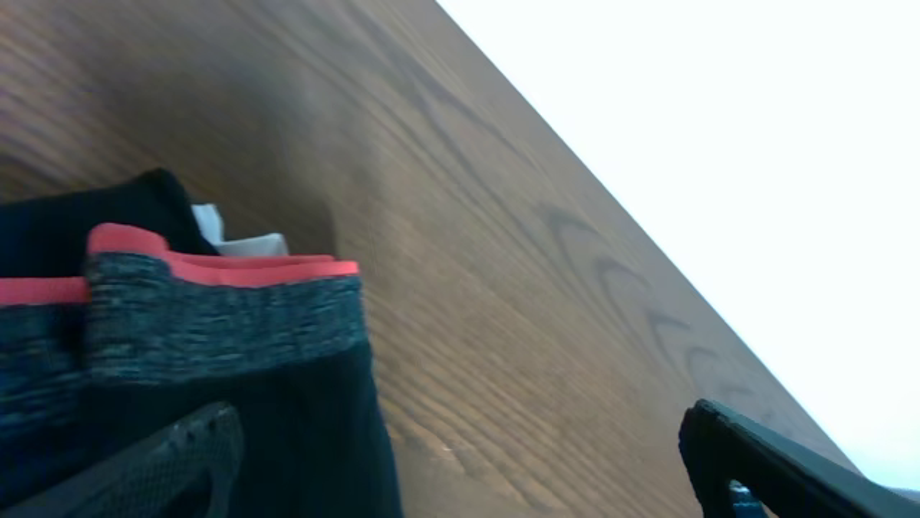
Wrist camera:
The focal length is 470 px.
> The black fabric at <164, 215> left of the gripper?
Yes
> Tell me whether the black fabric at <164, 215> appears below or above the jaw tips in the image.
Above
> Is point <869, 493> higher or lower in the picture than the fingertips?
Lower
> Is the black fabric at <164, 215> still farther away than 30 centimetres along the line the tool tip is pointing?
No
